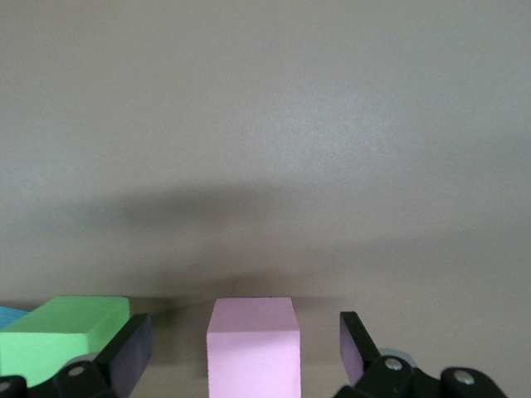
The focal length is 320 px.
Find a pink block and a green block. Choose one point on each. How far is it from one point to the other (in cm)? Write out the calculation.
Pink block: pixel (253, 340), depth ≈ 21.0 cm
Green block: pixel (67, 332), depth ≈ 20.7 cm
Difference across the image ≈ 12.1 cm
Depth difference = 21.0 − 20.7 = 0.3 cm
Straight-line distance = √(difference across the image² + depth difference²) = √(12.1² + 0.3²) = 12.1 cm
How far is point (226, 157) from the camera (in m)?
0.25
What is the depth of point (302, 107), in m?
0.25
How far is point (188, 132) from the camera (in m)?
0.25
